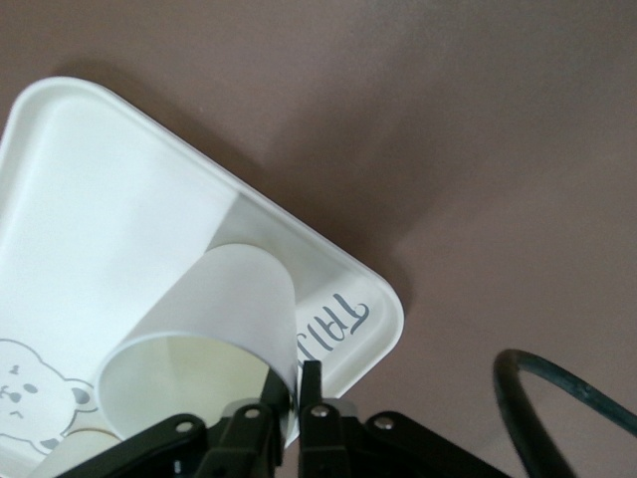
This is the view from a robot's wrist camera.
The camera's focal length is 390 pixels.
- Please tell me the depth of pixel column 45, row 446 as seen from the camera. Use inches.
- 11.4 inches.
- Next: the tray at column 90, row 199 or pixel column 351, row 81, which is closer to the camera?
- Pixel column 351, row 81.
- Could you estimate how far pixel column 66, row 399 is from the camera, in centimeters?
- 26.7 centimeters.
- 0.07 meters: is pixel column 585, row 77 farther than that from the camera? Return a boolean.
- True
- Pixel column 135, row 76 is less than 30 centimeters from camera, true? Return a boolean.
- True
